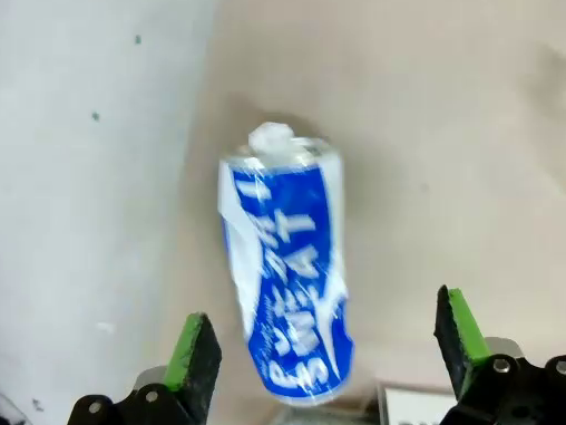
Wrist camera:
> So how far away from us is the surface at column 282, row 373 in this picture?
It's roughly 19.4 cm from the lens.
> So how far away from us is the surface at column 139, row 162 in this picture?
It's roughly 107.3 cm from the lens.
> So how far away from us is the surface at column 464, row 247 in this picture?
It's roughly 22.9 cm from the lens.
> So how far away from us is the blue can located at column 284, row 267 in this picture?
It's roughly 17.5 cm from the lens.
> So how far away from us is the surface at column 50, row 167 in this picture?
It's roughly 106.3 cm from the lens.
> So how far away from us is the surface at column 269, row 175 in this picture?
It's roughly 15.3 cm from the lens.
